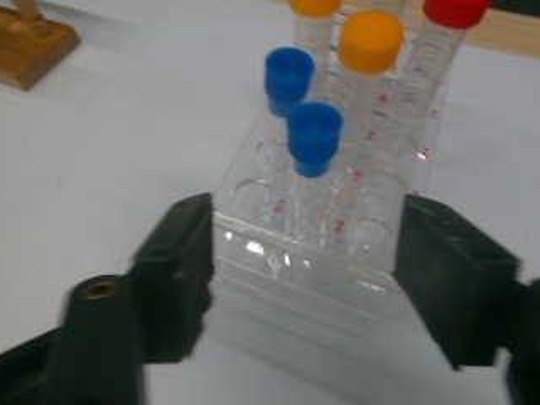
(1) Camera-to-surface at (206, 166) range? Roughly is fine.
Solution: 24 cm.
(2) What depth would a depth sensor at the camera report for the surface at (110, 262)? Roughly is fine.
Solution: 21 cm.
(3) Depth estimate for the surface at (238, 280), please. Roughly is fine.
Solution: 20 cm.
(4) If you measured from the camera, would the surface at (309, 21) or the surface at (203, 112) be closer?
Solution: The surface at (309, 21).
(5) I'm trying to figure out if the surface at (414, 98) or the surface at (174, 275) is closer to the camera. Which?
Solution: The surface at (174, 275).
